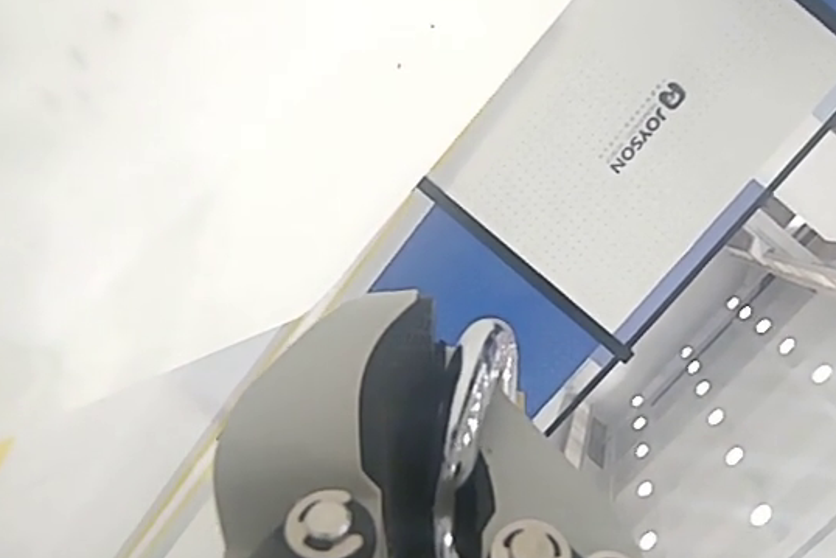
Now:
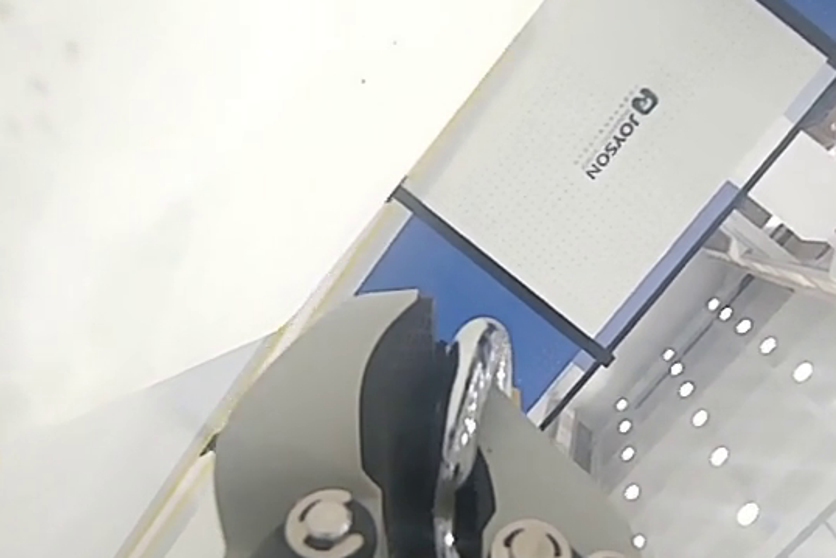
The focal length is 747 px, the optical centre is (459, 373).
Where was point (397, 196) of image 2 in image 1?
[421, 186]
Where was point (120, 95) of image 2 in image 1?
[154, 73]
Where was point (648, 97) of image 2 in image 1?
[676, 91]
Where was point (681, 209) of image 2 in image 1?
[705, 206]
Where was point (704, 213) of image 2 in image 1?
[728, 211]
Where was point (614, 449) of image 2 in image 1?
[628, 446]
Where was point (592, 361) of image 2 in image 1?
[610, 357]
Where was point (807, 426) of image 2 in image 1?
[824, 429]
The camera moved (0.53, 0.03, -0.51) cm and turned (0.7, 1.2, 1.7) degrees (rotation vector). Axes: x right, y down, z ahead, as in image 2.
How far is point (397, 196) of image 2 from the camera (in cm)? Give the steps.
In image 1: (421, 186)
Lens distortion: small
Without the rotation = (421, 186) rotated by (-0.7, -1.2, -1.7) degrees = (400, 197)
Parallax in x = 400 − 397 = 3 px, too small to triangulate
Estimated depth ≈ 324.7 cm
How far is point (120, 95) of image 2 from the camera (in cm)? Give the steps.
In image 1: (154, 73)
Lens distortion: small
Without the rotation = (154, 73) rotated by (-0.7, -1.2, -1.7) degrees = (128, 90)
Parallax in x = 128 − 120 = 8 px, too small to triangulate
Estimated depth ≈ 24.2 cm
